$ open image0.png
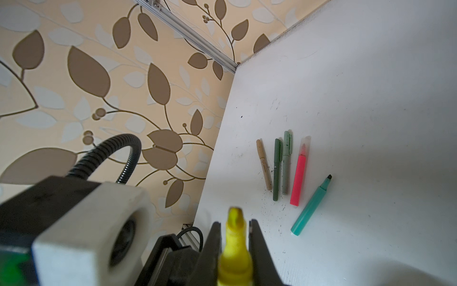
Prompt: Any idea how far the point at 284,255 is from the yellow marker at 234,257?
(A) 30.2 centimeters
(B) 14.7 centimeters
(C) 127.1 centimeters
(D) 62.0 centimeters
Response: A

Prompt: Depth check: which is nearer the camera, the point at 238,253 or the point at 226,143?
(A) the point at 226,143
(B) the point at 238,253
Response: B

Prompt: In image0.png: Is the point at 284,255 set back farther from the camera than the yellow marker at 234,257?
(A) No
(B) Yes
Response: B

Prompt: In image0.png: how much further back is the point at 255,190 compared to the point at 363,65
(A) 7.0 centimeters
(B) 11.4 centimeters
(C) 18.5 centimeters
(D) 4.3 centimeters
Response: B

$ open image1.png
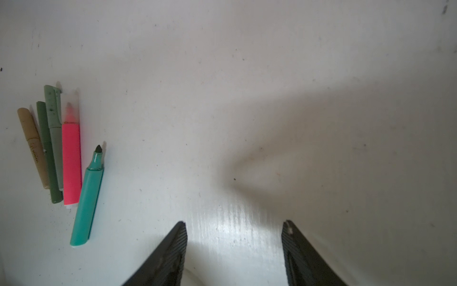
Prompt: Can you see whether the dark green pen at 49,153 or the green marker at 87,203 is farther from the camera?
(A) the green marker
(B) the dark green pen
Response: B

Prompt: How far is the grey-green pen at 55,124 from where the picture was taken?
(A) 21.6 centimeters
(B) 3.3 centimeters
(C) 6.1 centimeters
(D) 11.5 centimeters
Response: A

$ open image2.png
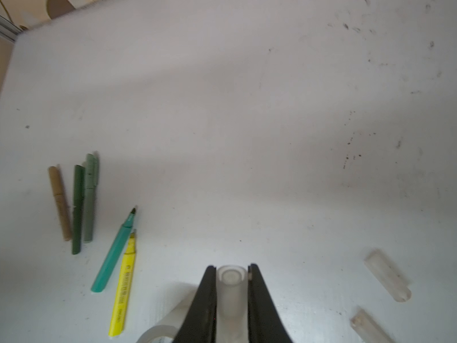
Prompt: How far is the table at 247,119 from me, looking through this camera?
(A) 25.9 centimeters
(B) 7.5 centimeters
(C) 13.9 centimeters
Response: A

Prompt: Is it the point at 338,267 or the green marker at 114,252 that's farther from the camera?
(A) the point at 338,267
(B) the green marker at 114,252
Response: B

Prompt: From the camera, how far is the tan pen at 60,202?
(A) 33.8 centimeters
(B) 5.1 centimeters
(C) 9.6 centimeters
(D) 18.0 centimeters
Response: A

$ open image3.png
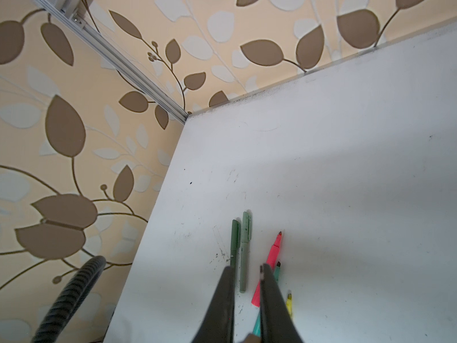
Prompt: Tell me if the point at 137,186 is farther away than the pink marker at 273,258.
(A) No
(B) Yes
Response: B

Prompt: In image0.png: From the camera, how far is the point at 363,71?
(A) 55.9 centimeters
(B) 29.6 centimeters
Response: B

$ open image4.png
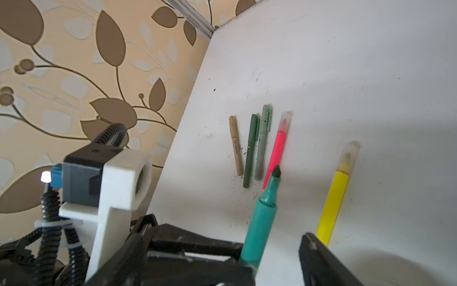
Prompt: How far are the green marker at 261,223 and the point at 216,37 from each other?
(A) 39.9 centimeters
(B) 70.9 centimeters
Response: B

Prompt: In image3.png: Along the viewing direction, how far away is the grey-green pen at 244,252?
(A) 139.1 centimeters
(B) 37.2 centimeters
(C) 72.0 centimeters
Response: B

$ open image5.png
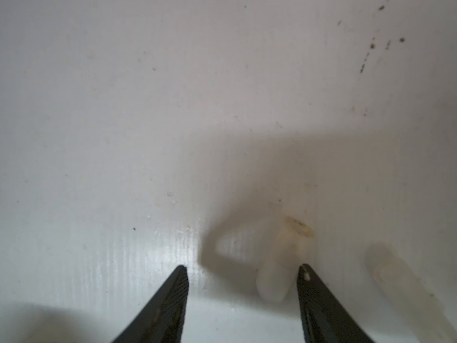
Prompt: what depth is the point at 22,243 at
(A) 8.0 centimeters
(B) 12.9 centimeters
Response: B

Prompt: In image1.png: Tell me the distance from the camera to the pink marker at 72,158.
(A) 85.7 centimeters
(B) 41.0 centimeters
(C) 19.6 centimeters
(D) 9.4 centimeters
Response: C

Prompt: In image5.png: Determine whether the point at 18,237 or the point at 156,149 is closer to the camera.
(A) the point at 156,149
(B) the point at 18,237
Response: A

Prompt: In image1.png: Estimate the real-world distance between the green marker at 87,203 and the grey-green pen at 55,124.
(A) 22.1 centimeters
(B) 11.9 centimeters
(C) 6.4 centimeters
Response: B

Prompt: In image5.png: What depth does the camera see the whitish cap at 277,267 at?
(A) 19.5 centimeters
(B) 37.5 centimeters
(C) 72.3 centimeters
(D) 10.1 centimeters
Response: D

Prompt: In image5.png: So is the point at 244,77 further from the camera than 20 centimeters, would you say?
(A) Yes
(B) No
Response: B

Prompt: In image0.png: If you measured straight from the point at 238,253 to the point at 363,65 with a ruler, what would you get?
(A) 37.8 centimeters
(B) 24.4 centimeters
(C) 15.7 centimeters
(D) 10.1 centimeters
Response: A

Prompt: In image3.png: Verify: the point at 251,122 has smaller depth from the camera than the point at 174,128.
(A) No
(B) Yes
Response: B

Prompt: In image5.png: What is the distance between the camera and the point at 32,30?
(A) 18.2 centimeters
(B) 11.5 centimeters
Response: B

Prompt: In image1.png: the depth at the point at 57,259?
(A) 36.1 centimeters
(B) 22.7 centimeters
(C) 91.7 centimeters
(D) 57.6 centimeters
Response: B

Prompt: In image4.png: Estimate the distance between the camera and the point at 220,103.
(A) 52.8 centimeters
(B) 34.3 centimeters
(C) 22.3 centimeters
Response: A

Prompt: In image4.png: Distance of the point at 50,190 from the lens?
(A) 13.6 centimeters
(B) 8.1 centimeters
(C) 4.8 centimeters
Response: A

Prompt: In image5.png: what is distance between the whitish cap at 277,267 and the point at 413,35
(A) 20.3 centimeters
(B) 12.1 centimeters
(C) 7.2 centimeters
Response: B

